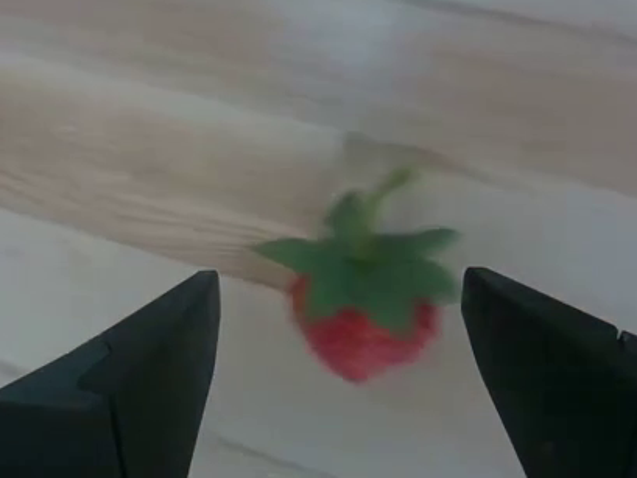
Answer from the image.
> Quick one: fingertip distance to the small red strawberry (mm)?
12 millimeters.
